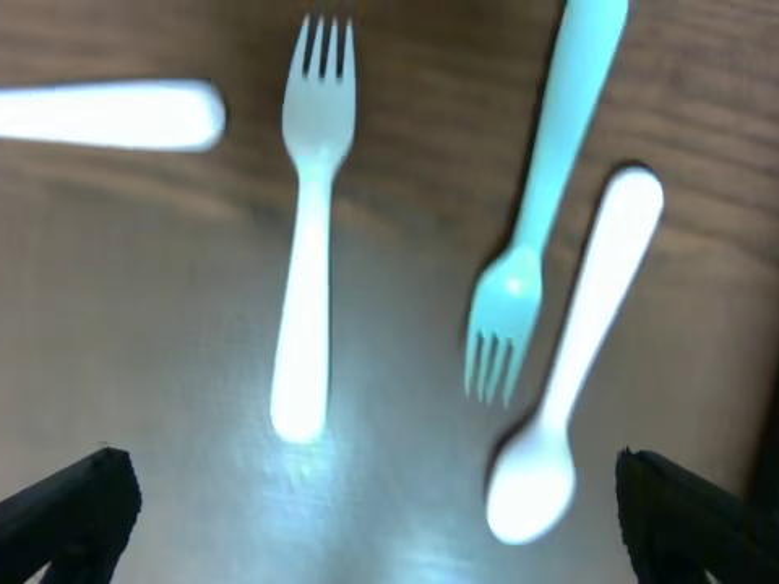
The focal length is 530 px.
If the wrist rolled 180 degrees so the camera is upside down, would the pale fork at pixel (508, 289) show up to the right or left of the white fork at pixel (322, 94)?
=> left
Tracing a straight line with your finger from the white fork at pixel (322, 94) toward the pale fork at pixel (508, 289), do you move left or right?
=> right
